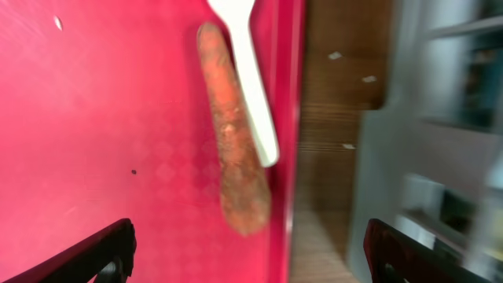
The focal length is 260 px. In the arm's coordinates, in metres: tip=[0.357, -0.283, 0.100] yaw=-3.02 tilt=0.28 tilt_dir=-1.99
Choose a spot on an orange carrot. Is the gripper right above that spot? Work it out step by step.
Orange carrot: at (245, 193)
Spot straight below the gripper: (234, 170)
Offset right in the picture ≈ 0.007 m
Offset up in the picture ≈ -0.015 m
Picture right, in the arm's axes = (cos(yaw), sin(yaw)) = (cos(-3.02), sin(-3.02)) = (-0.993, -0.121)
Picture up, in the arm's axes = (-sin(yaw), cos(yaw)) = (0.121, -0.993)
Move = offset right × picture right + offset up × picture up = 0.007 × (-0.993, -0.121) + (-0.015) × (0.121, -0.993) = (-0.009, 0.014) m
New position = tip + move = (0.357, -0.283) + (-0.009, 0.014) = (0.348, -0.269) m
Distance to move = √((-0.009)² + 0.014²) = 0.017 m
Lined up (within 0.02 m)? 0.017 < 0.02, so yes
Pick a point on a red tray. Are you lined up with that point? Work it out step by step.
Red tray: at (105, 117)
Spot straight below the gripper: (234, 170)
Offset right in the picture ≈ -0.087 m
Offset up in the picture ≈ 0.032 m
Picture right, in the arm's axes = (cos(yaw), sin(yaw)) = (cos(-3.02), sin(-3.02)) = (-0.993, -0.121)
Picture up, in the arm's axes = (-sin(yaw), cos(yaw)) = (0.121, -0.993)
Move = offset right × picture right + offset up × picture up = -0.087 × (-0.993, -0.121) + 0.032 × (0.121, -0.993) = (0.090, -0.021) m
New position = tip + move = (0.357, -0.283) + (0.090, -0.021) = (0.447, -0.304) m
Distance to move = √(0.090² + (-0.021)²) = 0.092 m
Lined up (within 0.02 m)? 0.092 ≥ 0.02, so no
